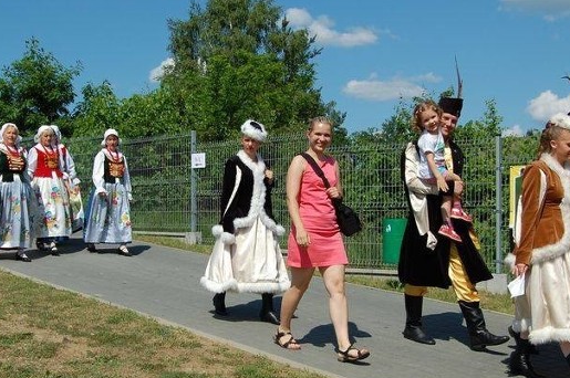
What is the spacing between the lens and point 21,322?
7.70m

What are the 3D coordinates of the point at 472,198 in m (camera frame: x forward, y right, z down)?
(11.99, 2.78, 0.14)

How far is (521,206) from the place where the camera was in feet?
22.1

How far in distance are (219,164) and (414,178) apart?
8548 millimetres

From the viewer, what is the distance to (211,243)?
16189 mm

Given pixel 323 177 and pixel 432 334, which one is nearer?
pixel 323 177

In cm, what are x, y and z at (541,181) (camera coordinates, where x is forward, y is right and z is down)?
(661, 210, -6)

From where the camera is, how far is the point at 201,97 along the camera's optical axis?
124ft

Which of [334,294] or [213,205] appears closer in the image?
[334,294]

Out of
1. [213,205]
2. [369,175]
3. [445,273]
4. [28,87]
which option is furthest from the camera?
[28,87]

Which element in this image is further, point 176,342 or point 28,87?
point 28,87

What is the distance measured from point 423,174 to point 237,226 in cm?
210

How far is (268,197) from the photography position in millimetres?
8854

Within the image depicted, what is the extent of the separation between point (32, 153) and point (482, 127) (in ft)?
26.2

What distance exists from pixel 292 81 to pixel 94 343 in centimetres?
5134

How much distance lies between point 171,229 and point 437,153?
10.1 metres

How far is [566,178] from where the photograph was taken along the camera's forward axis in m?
6.65

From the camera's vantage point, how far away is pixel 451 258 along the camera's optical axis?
7841mm

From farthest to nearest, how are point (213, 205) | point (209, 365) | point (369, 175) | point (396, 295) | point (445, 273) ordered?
point (213, 205), point (369, 175), point (396, 295), point (445, 273), point (209, 365)

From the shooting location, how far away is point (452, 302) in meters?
10.6

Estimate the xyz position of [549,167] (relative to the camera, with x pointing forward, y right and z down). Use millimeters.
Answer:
(6648, 2169, -176)

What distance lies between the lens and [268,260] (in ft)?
28.4

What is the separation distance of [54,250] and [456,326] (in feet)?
25.6
